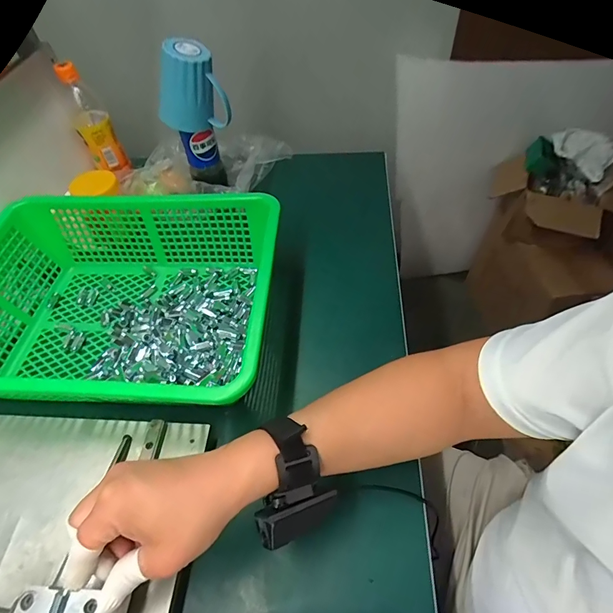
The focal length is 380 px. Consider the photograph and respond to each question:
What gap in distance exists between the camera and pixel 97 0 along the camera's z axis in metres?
1.005

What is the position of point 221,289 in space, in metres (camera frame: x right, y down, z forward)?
(-0.128, -0.026, 0.575)

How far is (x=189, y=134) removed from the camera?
624 mm

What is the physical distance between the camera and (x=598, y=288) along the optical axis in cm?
96.9

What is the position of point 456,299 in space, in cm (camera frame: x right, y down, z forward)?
(50.5, -2.4, 128.9)

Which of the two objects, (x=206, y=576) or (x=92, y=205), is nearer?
(x=206, y=576)

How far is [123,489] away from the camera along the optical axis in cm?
26.6

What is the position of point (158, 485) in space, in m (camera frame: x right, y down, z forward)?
(-0.105, 0.127, 0.270)

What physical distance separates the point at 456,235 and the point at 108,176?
1.059 metres

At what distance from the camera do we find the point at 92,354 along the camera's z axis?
52.5cm

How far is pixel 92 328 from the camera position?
548mm

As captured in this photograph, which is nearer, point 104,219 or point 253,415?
point 253,415

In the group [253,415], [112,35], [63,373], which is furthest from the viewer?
[112,35]

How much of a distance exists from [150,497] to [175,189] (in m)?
0.553

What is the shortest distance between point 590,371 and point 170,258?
21.61 inches

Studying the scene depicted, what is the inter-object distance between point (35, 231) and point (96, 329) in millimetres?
181

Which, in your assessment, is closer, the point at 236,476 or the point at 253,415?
the point at 236,476

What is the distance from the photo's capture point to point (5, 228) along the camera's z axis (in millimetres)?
530

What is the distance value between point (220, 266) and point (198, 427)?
0.265 meters

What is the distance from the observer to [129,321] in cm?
54.2

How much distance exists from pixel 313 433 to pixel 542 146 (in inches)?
36.96

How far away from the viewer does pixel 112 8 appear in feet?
3.304

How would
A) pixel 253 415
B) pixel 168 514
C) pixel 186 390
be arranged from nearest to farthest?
pixel 168 514 < pixel 186 390 < pixel 253 415
